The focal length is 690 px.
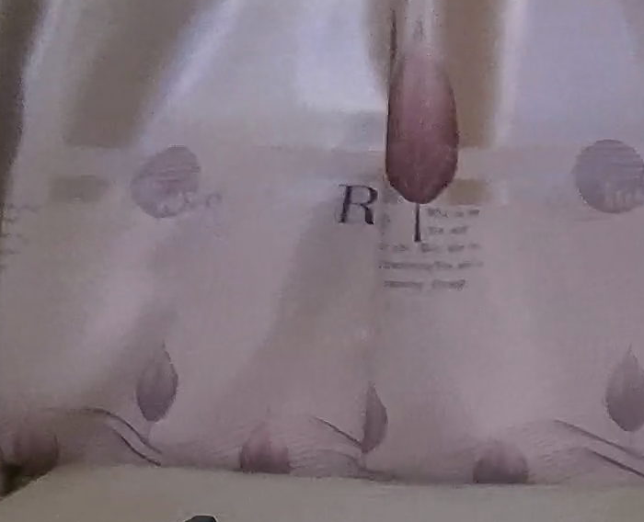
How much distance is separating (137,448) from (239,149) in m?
0.36

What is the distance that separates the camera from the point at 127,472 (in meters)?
0.73

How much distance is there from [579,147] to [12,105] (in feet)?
1.99

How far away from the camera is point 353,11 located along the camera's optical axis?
685 millimetres

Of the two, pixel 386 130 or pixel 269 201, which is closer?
pixel 386 130

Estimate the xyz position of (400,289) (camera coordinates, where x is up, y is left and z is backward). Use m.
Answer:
(-0.027, -0.075, -0.648)

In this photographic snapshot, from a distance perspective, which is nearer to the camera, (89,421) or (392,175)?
(392,175)

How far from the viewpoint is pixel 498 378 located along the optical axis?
0.67 metres

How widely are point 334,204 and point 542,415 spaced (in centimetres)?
31.0

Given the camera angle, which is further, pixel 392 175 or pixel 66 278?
pixel 66 278

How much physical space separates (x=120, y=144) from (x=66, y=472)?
1.222ft

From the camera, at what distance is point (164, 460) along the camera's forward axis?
0.76 metres

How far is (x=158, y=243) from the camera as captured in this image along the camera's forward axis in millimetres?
739

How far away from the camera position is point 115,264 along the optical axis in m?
0.73

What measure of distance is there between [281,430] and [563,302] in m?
0.33

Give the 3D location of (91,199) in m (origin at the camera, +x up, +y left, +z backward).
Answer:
(0.071, 0.254, -0.719)

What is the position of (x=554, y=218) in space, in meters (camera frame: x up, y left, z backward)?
(0.046, -0.231, -0.658)

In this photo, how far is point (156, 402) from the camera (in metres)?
0.76

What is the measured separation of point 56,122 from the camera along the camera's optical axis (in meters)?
0.70

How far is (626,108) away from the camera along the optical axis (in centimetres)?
64.5

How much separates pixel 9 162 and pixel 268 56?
1.001 ft
